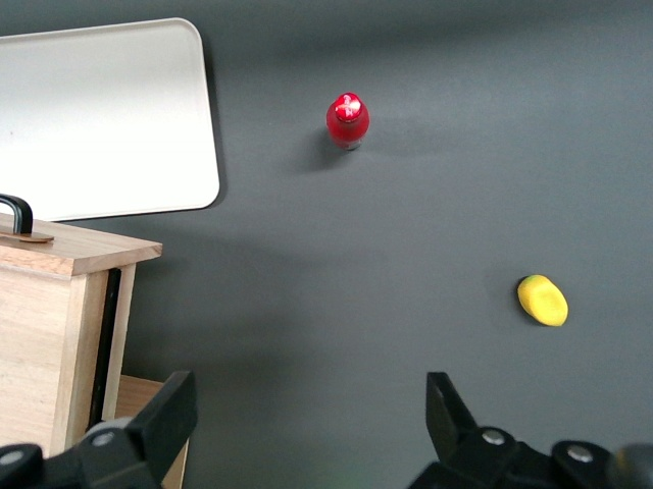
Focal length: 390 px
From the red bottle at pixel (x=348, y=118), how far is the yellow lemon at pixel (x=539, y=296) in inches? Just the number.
14.8
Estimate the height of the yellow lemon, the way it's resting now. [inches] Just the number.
1.8
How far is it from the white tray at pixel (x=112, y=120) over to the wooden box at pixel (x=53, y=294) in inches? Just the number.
13.9
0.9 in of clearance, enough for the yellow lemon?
Nope.
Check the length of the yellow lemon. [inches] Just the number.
3.1
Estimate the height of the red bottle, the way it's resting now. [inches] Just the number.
6.8
